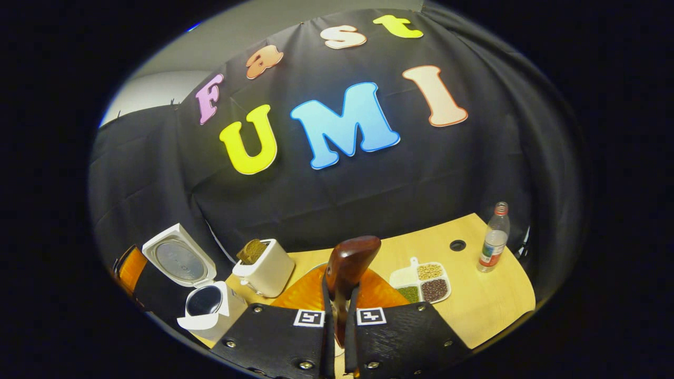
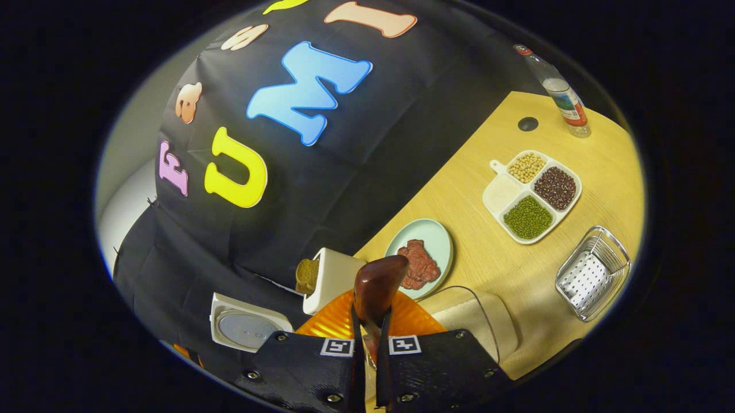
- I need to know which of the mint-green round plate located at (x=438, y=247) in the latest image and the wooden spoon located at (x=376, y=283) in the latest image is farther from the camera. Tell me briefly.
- It's the mint-green round plate.
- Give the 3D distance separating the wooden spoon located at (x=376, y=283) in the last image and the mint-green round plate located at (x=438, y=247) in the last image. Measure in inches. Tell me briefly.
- Close to 12.4 inches.
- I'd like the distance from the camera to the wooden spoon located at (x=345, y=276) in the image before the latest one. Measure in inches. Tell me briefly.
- 3.5 inches, roughly.
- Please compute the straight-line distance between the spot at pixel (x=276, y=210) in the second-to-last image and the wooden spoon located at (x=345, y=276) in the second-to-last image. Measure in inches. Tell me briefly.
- About 28.6 inches.
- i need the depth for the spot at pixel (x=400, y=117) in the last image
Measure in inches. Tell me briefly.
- About 18.1 inches from the camera.
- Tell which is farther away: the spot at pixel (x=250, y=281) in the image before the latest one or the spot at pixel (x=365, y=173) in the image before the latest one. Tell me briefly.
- The spot at pixel (x=365, y=173) in the image before the latest one, by depth.
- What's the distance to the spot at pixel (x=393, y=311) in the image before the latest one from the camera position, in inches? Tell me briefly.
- 2.4 inches.
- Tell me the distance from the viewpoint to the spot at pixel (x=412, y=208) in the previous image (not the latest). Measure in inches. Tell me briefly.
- I'd estimate 25.0 inches.
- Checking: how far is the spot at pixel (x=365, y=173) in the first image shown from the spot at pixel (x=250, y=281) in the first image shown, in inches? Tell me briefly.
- Looks like 23.7 inches.
